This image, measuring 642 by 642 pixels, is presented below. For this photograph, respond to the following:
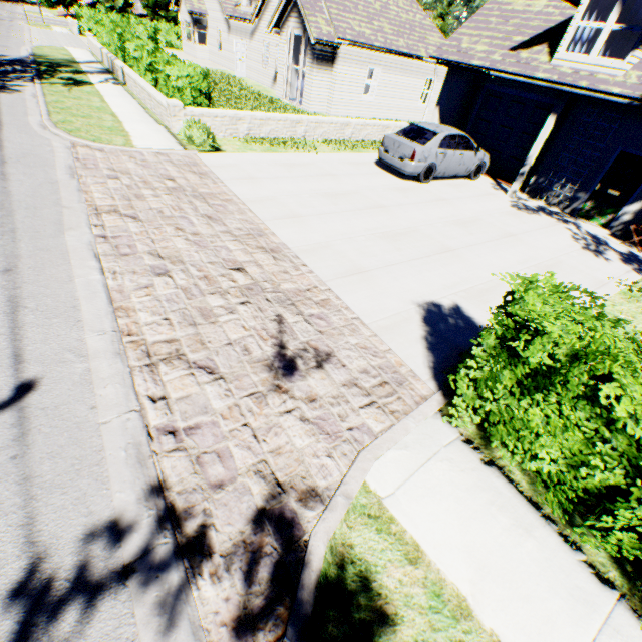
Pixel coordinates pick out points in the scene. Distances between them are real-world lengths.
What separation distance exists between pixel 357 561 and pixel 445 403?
2.13 m

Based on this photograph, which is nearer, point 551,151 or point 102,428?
point 102,428

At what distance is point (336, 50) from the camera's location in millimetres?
17141

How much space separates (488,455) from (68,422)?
4.43m

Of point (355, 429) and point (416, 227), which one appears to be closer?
point (355, 429)

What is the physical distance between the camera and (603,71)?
9312 millimetres

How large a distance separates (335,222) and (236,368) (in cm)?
506

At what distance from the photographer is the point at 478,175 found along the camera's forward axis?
1299 centimetres

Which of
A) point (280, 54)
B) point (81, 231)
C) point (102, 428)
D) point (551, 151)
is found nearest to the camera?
point (102, 428)

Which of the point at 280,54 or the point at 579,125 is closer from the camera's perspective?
the point at 579,125

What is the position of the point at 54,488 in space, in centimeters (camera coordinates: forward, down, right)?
(276, 143, -229)

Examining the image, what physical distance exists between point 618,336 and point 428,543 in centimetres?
247

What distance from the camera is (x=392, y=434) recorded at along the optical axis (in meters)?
3.61

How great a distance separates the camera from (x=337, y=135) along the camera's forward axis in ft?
46.8

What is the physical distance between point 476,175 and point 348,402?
12.8 m

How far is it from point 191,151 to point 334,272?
22.9ft

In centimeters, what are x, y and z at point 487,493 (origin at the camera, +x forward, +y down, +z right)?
(328, 176, 170)

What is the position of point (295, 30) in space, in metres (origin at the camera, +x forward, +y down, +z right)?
(17.83, -16.13, -1.42)

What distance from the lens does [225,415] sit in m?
3.50

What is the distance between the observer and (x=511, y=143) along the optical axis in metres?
13.8

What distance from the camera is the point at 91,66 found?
58.1 ft

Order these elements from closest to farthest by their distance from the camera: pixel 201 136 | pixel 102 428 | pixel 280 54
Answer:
pixel 102 428
pixel 201 136
pixel 280 54

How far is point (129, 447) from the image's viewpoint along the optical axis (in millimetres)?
3094
